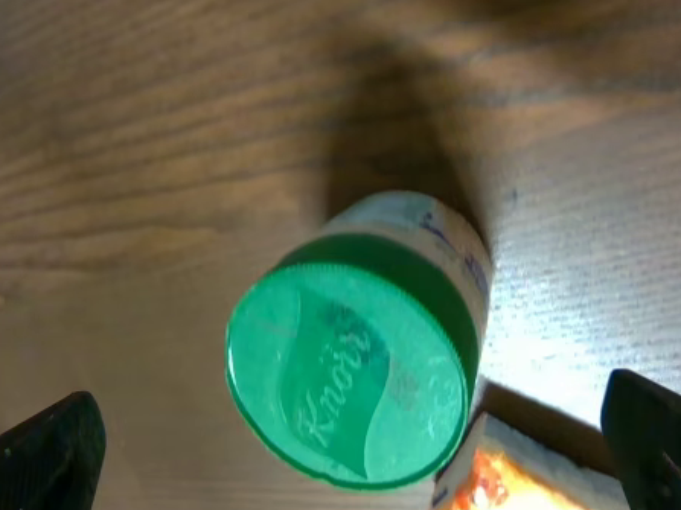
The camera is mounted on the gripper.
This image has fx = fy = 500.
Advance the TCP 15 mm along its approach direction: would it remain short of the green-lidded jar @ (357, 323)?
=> yes
